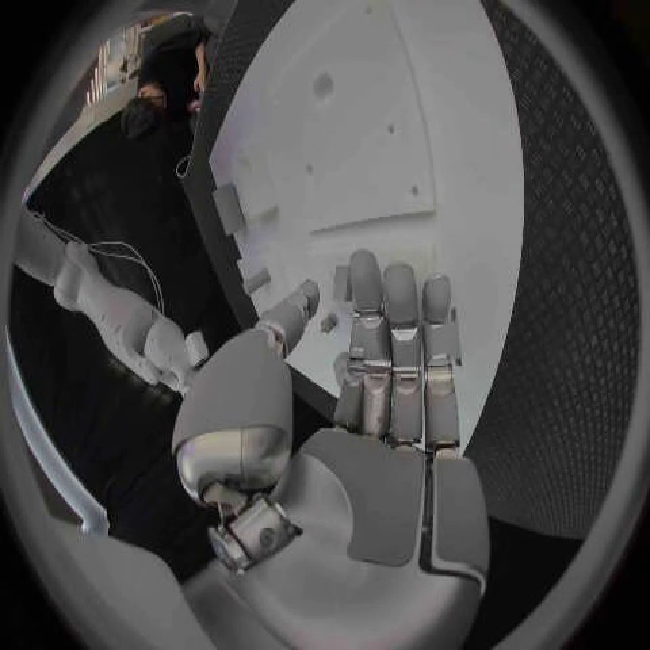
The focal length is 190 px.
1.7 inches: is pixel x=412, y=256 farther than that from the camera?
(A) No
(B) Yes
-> B
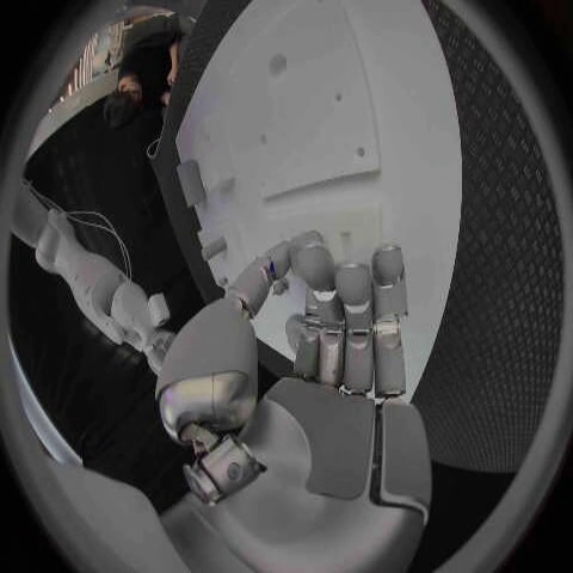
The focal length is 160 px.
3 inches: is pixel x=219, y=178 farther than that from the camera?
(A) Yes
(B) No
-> A
